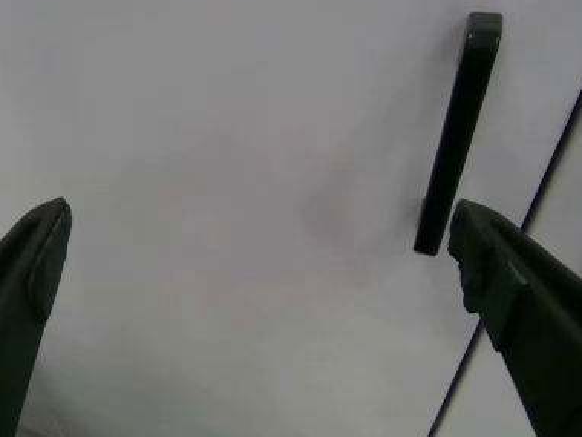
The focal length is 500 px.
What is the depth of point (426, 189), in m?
0.23
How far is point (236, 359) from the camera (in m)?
0.38
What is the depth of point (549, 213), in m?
0.21
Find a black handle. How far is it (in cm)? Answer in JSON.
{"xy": [484, 22], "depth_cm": 18.0}
